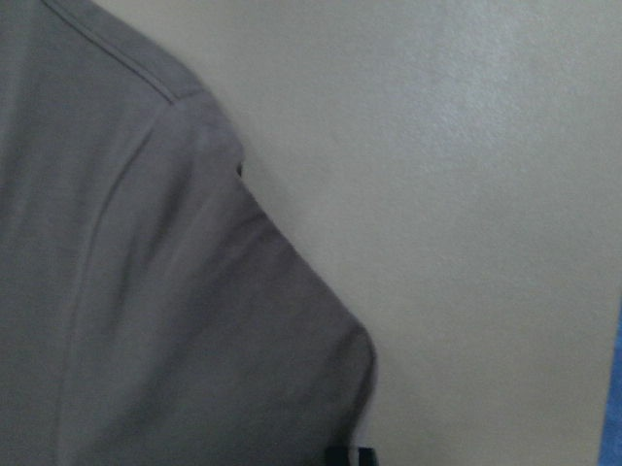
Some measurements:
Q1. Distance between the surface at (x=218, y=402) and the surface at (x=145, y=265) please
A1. 6.5 cm

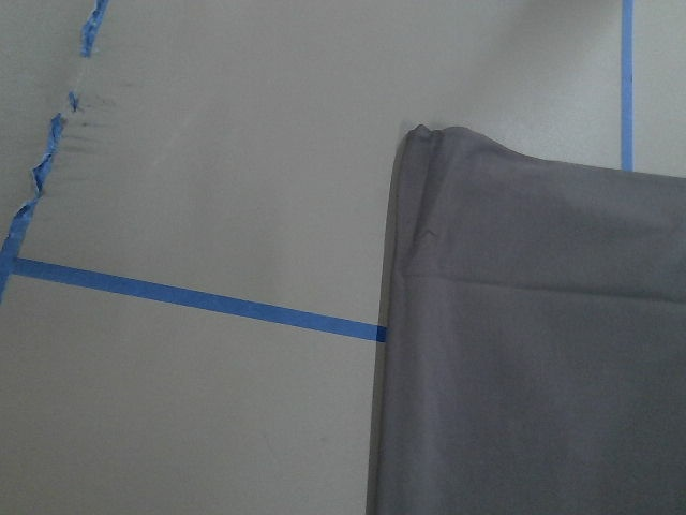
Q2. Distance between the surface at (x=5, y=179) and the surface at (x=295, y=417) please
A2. 22.8 cm

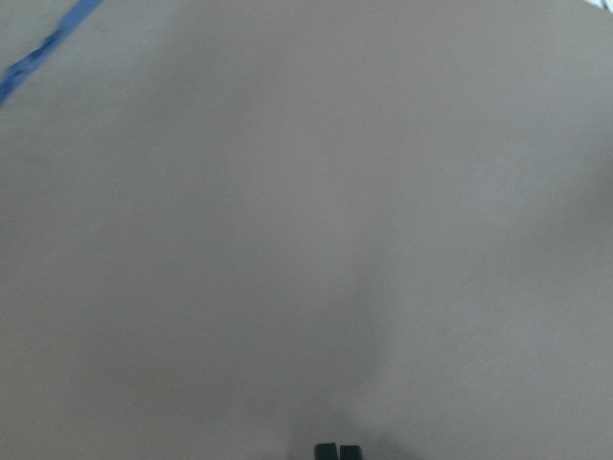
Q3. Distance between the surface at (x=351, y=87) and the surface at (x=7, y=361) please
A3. 20.4 cm

